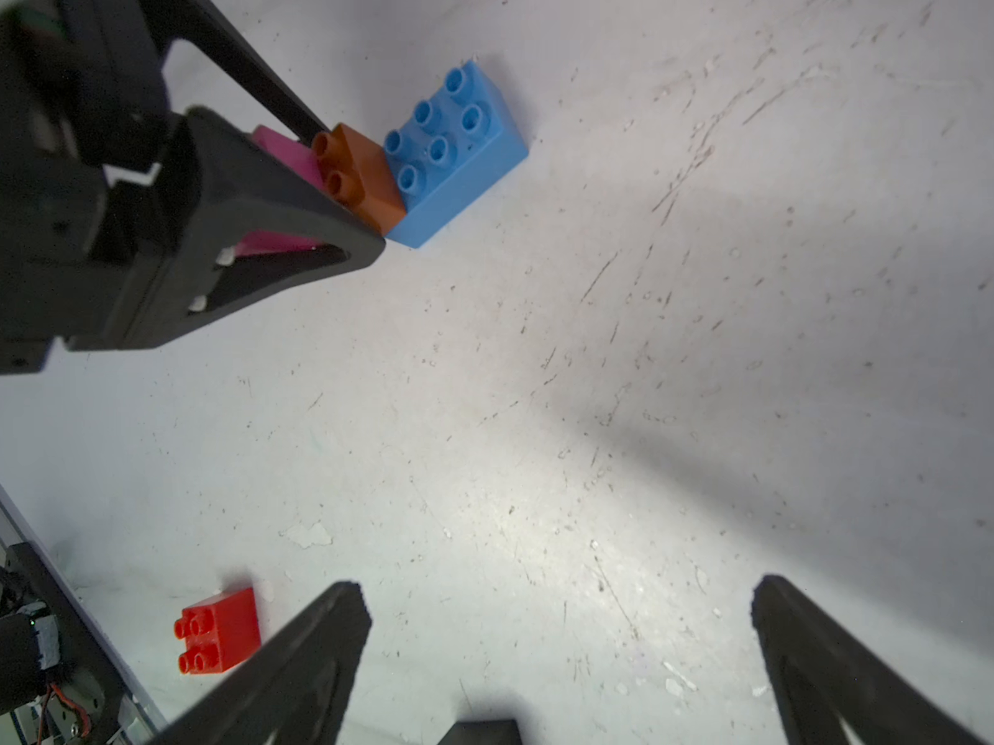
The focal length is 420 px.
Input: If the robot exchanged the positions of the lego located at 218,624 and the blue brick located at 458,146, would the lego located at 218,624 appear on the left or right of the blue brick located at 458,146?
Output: right
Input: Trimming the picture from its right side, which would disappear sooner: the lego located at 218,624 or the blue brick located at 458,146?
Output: the blue brick
